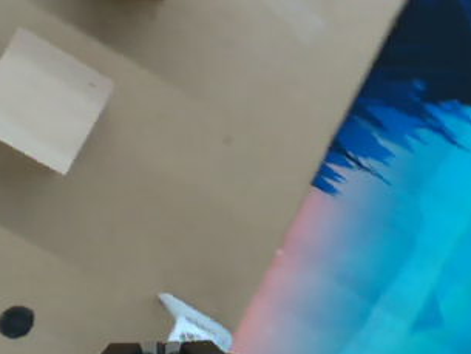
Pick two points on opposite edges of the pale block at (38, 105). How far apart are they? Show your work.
True span ≈ 5.8 cm
Opposite edges: (15, 147), (68, 54)
Span in the image = √((68 - 15)² + (147 - 54)²) = 107 px
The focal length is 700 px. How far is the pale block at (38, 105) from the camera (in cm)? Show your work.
Depth = focal length × true span / span in the image = 700 × 5.8 / 107 = 37.9 cm
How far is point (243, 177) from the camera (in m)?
0.466
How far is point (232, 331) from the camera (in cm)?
47.3
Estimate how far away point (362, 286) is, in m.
0.492
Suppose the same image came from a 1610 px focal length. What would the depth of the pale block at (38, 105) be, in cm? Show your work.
Depth = focal length × true span / span in the image = 1610 × 5.8 / 107 = 87.3 cm
